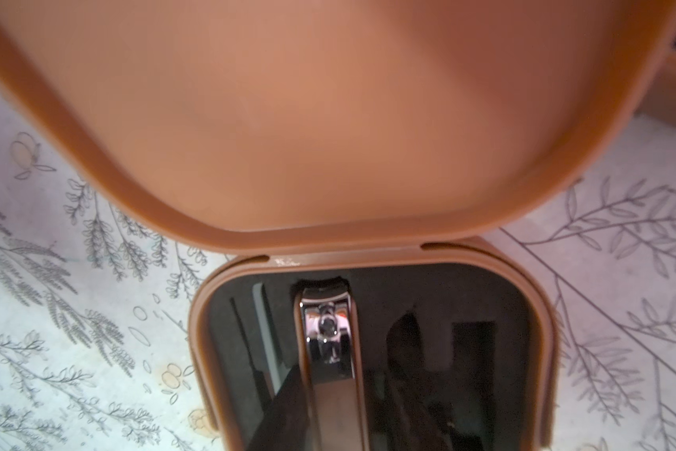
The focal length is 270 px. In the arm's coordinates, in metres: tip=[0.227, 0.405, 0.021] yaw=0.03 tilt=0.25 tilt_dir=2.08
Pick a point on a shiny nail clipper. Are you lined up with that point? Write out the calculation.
Shiny nail clipper: pixel (327, 328)
Spot straight below the gripper: (346, 386)
Gap right in the picture ≈ -0.006 m
Gap up in the picture ≈ 0.023 m
Picture right, in the arm's axes = (cos(yaw), sin(yaw)) = (cos(0.03), sin(0.03)) = (1.000, 0.030)
Picture up, in the arm's axes = (-sin(yaw), cos(yaw)) = (-0.030, 1.000)
Move = gap right × picture right + gap up × picture up = -0.006 × (1.000, 0.030) + 0.023 × (-0.030, 1.000) = (-0.007, 0.023) m
Target = tip + move = (0.227, 0.405) + (-0.007, 0.023) = (0.220, 0.428) m
Length of the move = √((-0.007)² + 0.023²) = 0.024 m
Lined up (within 0.02 m)? 0.024 ≥ 0.02, so no
